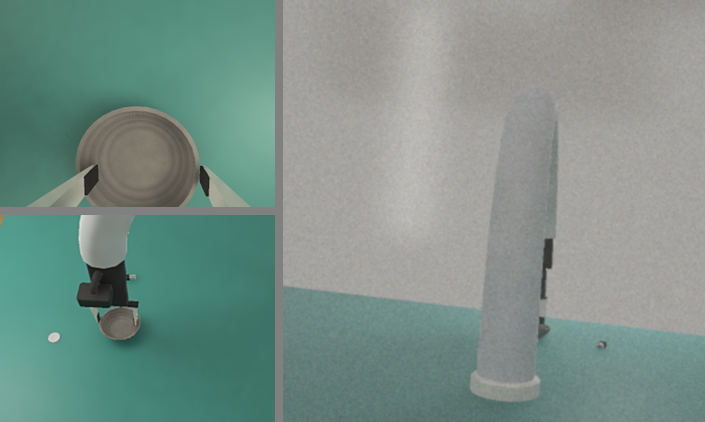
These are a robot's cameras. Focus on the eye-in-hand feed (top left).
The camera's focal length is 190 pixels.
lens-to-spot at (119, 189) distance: 16 cm
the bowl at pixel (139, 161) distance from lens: 16 cm
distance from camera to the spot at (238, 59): 15 cm
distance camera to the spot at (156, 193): 15 cm
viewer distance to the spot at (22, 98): 17 cm
